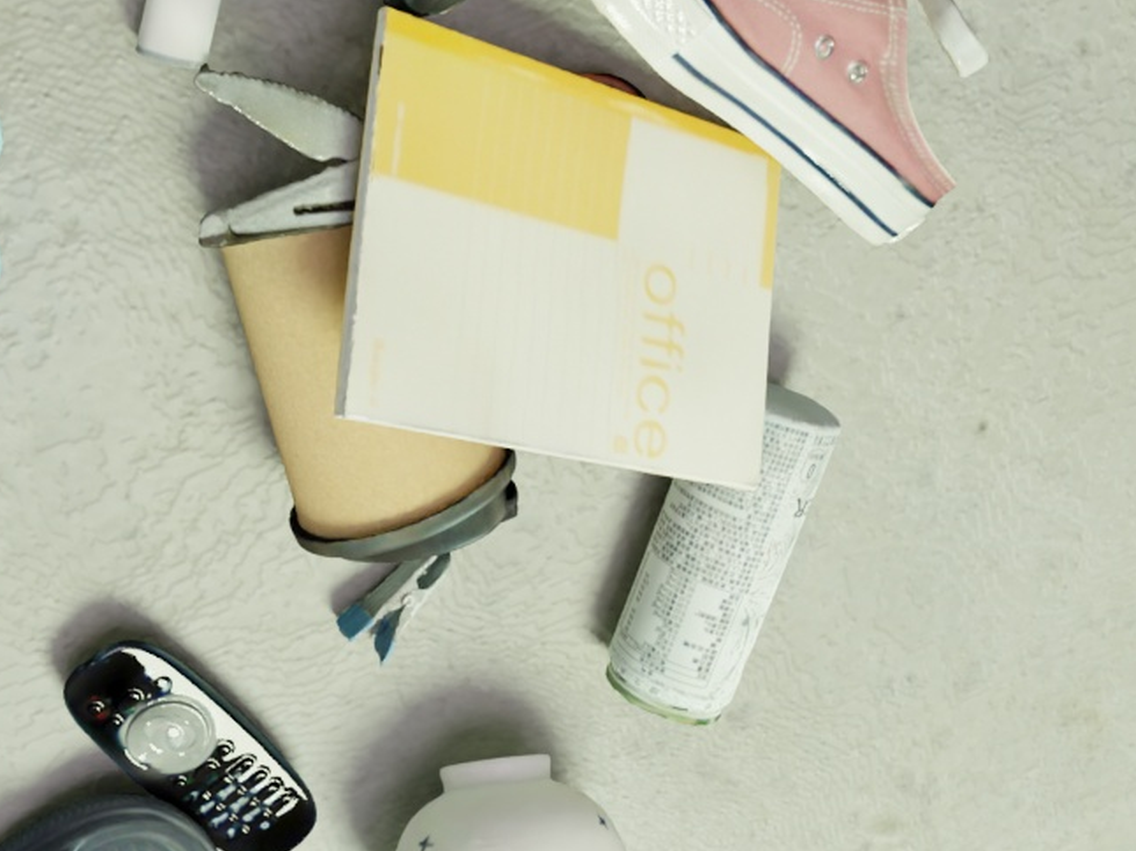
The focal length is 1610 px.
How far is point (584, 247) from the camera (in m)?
0.60
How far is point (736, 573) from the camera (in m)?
0.67
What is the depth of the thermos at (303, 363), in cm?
61.3
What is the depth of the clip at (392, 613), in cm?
68.7
